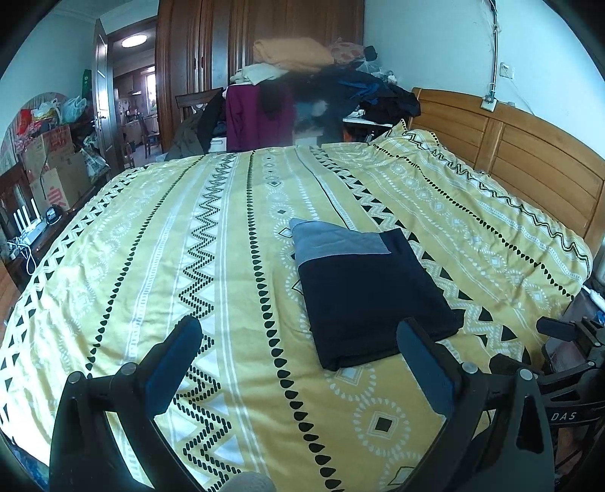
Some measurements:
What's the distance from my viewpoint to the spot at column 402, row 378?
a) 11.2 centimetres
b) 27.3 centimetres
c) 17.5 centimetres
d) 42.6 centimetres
b)
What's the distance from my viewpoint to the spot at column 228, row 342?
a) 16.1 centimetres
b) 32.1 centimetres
b)
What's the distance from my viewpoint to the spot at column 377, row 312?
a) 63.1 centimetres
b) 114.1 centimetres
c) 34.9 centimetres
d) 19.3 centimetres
c)
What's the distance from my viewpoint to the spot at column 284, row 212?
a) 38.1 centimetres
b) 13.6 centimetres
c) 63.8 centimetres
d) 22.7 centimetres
c)
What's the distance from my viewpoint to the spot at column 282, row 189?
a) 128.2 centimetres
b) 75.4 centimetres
b)
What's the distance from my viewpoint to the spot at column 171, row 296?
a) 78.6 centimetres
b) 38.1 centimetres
b)
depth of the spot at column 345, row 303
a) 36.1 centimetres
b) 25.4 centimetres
a)
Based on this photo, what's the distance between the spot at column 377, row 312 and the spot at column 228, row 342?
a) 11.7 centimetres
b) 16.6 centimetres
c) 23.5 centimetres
c)
